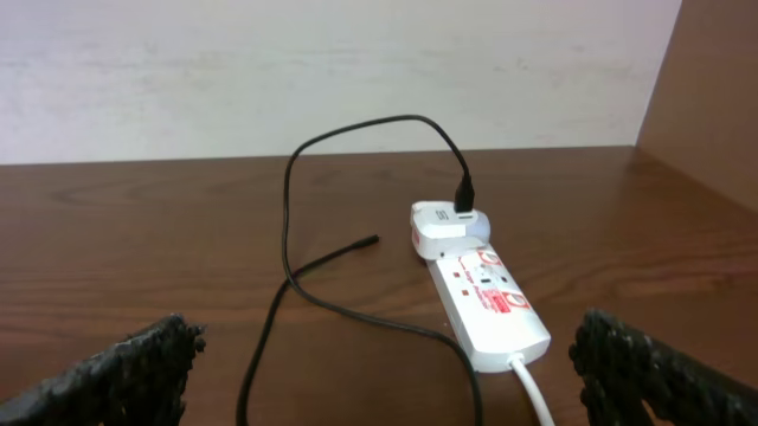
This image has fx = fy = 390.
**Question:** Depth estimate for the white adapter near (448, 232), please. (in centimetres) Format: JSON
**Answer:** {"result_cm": 34.5}

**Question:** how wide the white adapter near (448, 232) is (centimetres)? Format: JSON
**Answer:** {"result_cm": 7.1}

